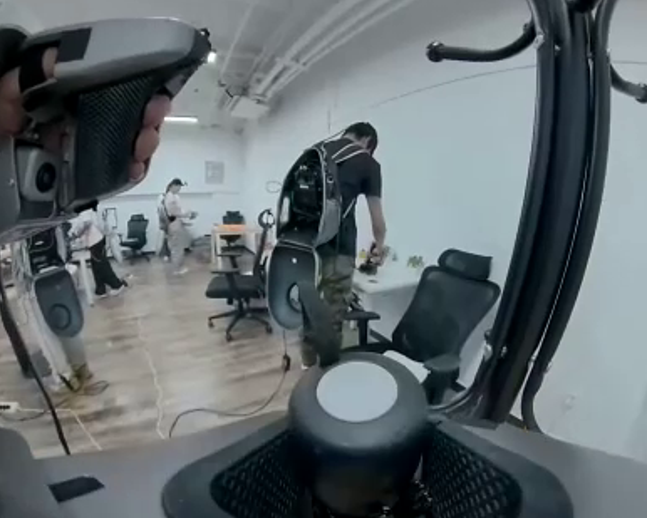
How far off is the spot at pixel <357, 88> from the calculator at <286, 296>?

I can't see the calculator here.

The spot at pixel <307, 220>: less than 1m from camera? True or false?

False.

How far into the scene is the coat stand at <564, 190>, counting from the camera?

About 0.12m.

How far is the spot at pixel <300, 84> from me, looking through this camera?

About 3.53m.

